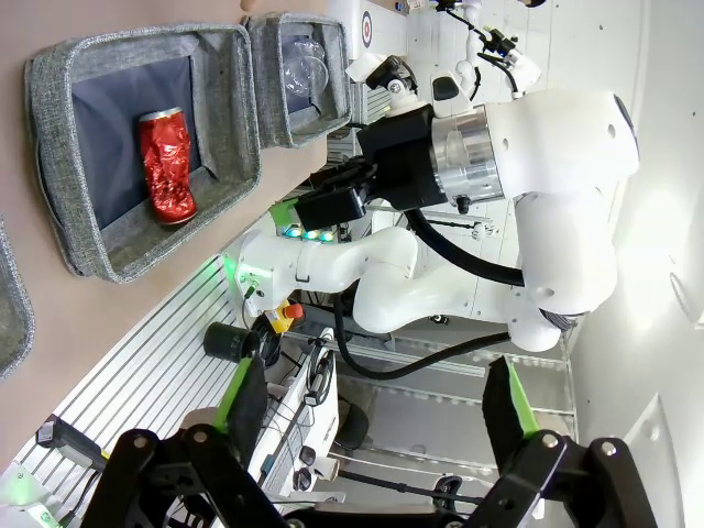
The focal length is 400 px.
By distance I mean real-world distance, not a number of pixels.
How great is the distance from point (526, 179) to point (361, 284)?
56.5 cm

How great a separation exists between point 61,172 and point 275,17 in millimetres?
405

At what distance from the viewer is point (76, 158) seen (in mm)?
249

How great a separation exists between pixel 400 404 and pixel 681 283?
2.479 m

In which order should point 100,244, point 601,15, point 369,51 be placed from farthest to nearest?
point 601,15
point 369,51
point 100,244

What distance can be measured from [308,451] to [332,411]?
290mm

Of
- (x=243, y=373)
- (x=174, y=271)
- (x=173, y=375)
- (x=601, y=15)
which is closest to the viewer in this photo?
(x=243, y=373)

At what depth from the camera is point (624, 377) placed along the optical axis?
241.6 centimetres

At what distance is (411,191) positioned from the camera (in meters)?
0.335

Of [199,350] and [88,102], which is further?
[199,350]

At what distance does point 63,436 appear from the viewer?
0.416 metres

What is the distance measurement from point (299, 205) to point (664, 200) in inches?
110.22

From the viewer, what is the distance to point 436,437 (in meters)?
3.156

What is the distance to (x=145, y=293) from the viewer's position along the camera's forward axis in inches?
17.57

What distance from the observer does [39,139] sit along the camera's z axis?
0.246 meters

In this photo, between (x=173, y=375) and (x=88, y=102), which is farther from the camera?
(x=173, y=375)

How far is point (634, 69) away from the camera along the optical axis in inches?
92.51

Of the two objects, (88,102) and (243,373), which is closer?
(243,373)

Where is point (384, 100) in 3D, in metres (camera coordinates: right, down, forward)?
(0.156, -0.946, 2.106)

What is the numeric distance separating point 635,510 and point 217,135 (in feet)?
1.854

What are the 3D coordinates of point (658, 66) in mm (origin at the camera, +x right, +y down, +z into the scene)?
(2248, -1509, 2067)

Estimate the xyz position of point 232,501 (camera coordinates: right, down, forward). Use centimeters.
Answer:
(-2.7, 5.0, 7.3)

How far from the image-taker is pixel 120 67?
32.8 cm
